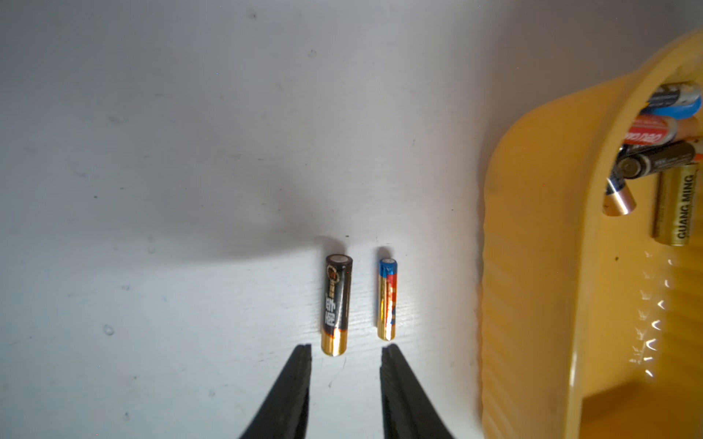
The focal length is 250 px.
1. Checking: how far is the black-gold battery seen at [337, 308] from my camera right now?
about 12.4 cm
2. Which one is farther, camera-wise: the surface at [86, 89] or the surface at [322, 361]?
the surface at [322, 361]
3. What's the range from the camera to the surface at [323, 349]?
about 13.0 cm
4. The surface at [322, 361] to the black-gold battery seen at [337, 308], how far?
about 4.1 cm
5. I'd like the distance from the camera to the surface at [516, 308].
about 11.3 cm
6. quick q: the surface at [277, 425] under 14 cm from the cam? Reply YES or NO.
YES
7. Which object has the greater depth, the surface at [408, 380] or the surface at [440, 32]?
the surface at [440, 32]
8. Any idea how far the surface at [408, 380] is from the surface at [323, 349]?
about 6.8 cm
